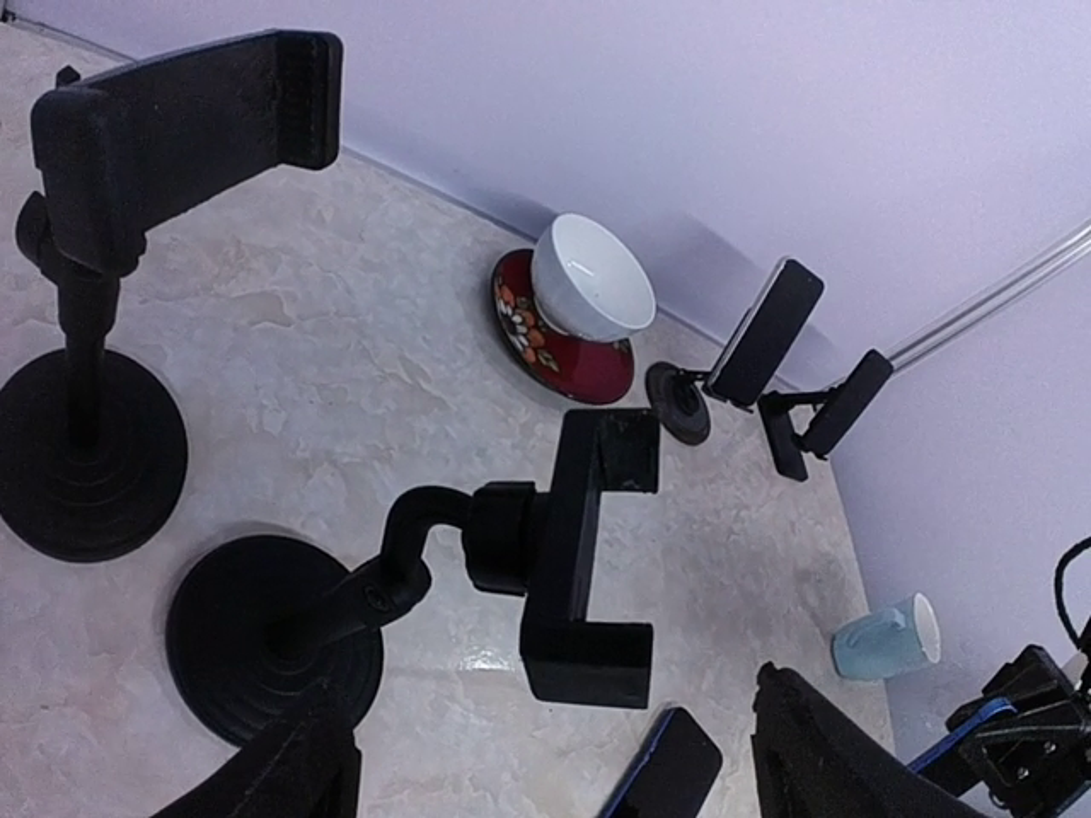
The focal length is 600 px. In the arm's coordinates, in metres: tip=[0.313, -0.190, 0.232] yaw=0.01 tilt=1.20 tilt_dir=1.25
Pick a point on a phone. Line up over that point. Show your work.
Phone: at (669, 779)
Spot straight below the gripper: (254, 737)
Gap right in the image ≈ 0.280 m
Gap up in the image ≈ -0.012 m
Image right, in the arm's axes = (cos(yaw), sin(yaw)) = (cos(0.01), sin(0.01)) = (1.000, 0.010)
Image up, in the arm's axes = (-sin(yaw), cos(yaw)) = (-0.010, 1.000)
Move = gap right × image right + gap up × image up = 0.280 × (1.000, 0.010) + (-0.012) × (-0.010, 1.000) = (0.280, -0.009) m
New position = tip + move = (0.313, -0.190) + (0.280, -0.009) = (0.593, -0.199) m
Length of the move = √(0.280² + (-0.009)²) = 0.280 m
Lined up already (within 0.02 m)? 0.280 ≥ 0.02, so no
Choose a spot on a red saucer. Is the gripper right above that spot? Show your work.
Red saucer: at (585, 370)
Spot straight below the gripper: (254, 737)
Gap right in the image ≈ 0.212 m
Gap up in the image ≈ 0.318 m
Image right, in the arm's axes = (cos(yaw), sin(yaw)) = (cos(0.01), sin(0.01)) = (1.000, 0.010)
Image up, in the arm's axes = (-sin(yaw), cos(yaw)) = (-0.010, 1.000)
Move = gap right × image right + gap up × image up = 0.212 × (1.000, 0.010) + 0.318 × (-0.010, 1.000) = (0.209, 0.320) m
New position = tip + move = (0.313, -0.190) + (0.209, 0.320) = (0.522, 0.130) m
Length of the move = √(0.209² + 0.320²) = 0.382 m
Lined up (within 0.02 m)? 0.382 ≥ 0.02, so no
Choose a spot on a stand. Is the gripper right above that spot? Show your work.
Stand: at (270, 617)
Spot straight below the gripper: (254, 737)
Gap right in the image ≈ -0.003 m
Gap up in the image ≈ 0.058 m
Image right, in the arm's axes = (cos(yaw), sin(yaw)) = (cos(0.01), sin(0.01)) = (1.000, 0.010)
Image up, in the arm's axes = (-sin(yaw), cos(yaw)) = (-0.010, 1.000)
Move = gap right × image right + gap up × image up = -0.003 × (1.000, 0.010) + 0.058 × (-0.010, 1.000) = (-0.004, 0.058) m
New position = tip + move = (0.313, -0.190) + (-0.004, 0.058) = (0.309, -0.132) m
Length of the move = √((-0.004)² + 0.058²) = 0.058 m
Lined up (within 0.02 m)? 0.058 ≥ 0.02, so no
